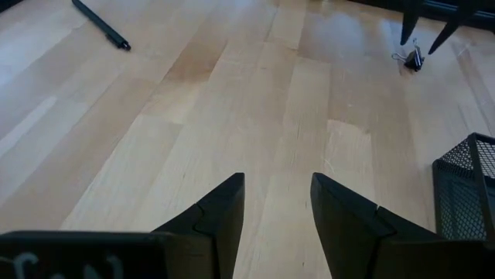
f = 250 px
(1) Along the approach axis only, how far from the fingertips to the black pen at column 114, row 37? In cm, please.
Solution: ~23.0 centimeters.
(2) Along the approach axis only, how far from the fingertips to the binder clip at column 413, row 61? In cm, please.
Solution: ~26.4 centimeters.
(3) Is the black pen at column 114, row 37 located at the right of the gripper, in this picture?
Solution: Nope.
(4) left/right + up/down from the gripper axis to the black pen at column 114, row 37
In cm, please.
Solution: Left by 17.6 centimeters / up by 7.2 centimeters.
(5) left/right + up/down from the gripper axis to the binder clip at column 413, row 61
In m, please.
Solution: Right by 0.215 meters / up by 0.043 meters.
